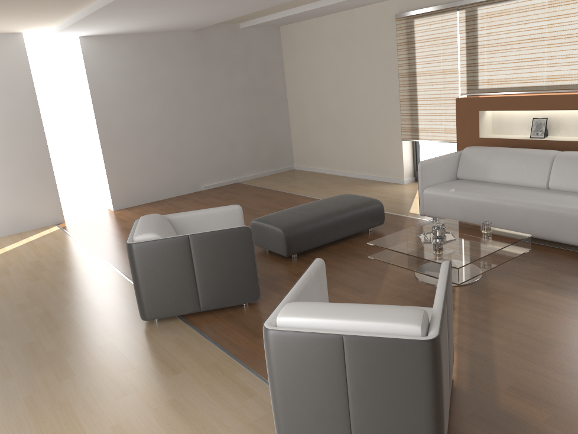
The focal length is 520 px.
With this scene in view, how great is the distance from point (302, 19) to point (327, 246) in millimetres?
4543

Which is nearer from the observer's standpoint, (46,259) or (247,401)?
(247,401)

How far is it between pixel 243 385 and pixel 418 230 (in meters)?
2.17

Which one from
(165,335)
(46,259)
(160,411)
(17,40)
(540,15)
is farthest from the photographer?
(17,40)

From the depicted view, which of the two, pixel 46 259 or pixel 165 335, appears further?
pixel 46 259

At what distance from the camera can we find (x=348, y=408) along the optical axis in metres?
2.22

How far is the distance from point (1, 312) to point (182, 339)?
1.92 meters

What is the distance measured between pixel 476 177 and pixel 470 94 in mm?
1242

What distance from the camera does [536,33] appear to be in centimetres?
549

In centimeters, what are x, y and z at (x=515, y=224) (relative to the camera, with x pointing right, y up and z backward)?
(207, -7, -479)

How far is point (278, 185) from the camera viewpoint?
27.7 ft

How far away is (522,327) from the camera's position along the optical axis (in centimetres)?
333

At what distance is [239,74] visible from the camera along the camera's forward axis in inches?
345

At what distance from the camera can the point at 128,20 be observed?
20.4 ft

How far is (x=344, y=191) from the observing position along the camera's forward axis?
7530mm

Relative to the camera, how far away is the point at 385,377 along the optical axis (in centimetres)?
211

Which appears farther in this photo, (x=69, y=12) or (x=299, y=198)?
(x=299, y=198)

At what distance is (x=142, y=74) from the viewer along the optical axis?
784 centimetres

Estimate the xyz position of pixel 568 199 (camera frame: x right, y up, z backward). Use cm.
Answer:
(246, 15, -461)

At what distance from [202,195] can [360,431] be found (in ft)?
21.1

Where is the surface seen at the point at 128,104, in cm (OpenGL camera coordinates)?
(-238, 167, -778)

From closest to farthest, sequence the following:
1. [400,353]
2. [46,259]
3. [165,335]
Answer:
[400,353] → [165,335] → [46,259]

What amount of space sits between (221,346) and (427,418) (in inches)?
68.1
